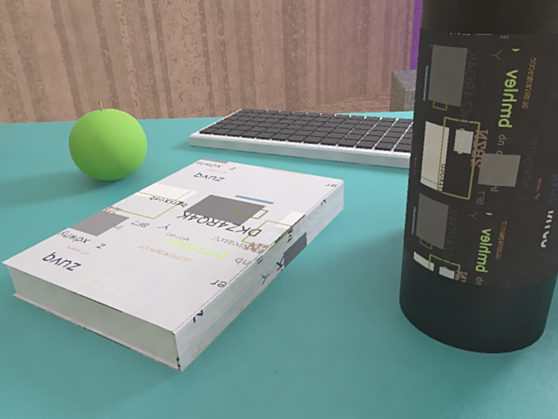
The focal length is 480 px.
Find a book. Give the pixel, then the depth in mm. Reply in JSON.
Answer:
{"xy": [178, 256], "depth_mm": 290}

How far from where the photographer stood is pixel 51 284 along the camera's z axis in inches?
10.80

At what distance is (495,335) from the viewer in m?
0.24

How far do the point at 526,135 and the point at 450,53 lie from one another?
0.04m

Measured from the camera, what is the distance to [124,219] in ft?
1.11

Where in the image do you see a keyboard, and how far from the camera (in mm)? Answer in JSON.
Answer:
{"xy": [312, 136], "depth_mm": 527}

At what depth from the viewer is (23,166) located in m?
0.53

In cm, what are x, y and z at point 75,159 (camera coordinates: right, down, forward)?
(-19.5, -4.8, 45.1)

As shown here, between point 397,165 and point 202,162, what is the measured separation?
187 mm

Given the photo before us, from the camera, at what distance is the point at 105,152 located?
1.444 ft

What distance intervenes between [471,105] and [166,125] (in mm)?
524

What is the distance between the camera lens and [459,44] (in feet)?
0.63

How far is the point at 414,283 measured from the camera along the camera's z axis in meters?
0.25

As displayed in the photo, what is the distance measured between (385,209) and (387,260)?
0.08 meters

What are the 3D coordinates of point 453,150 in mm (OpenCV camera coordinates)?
(75, -25, 210)

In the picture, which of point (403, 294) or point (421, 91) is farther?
point (403, 294)

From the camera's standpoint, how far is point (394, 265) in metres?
0.32

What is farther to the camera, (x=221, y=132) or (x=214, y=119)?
(x=214, y=119)
